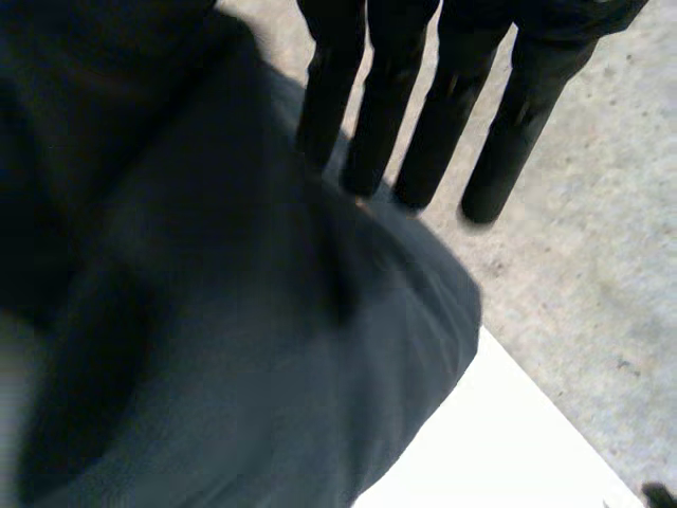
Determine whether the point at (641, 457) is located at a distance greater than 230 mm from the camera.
yep
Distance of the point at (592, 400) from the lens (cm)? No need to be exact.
about 57 cm
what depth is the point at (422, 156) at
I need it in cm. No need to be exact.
about 14 cm
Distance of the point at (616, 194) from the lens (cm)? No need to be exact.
about 55 cm
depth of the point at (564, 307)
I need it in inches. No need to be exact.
about 23 in
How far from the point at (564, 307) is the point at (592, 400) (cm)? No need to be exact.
about 13 cm
